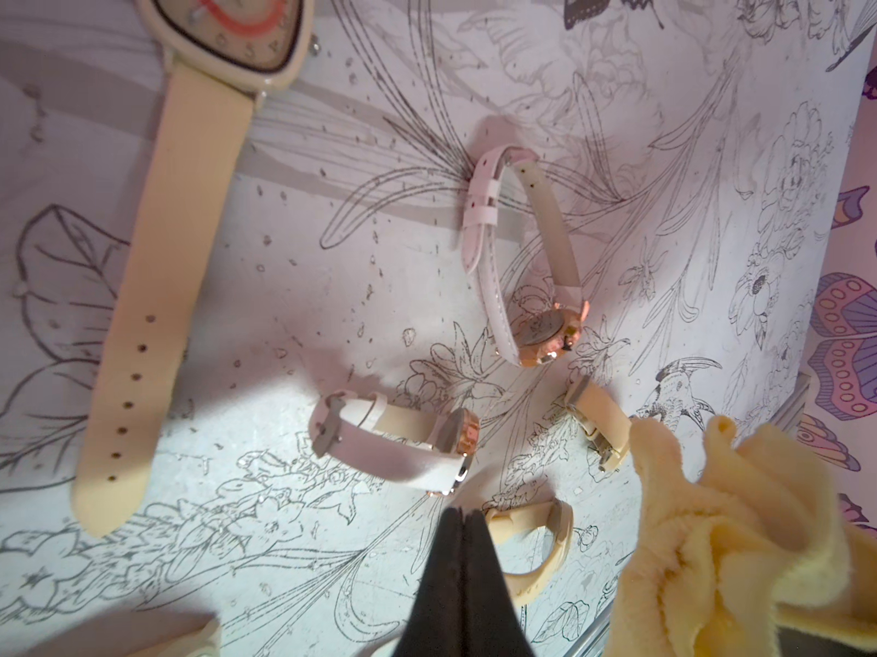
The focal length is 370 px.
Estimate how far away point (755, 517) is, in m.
0.100
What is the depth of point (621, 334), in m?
0.218
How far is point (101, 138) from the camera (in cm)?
8.1
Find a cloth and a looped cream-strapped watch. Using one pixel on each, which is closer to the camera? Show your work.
Cloth: pixel (750, 559), depth ≈ 8.8 cm
Looped cream-strapped watch: pixel (545, 336), depth ≈ 14.6 cm
Depths: 8.8 < 14.6
Answer: cloth
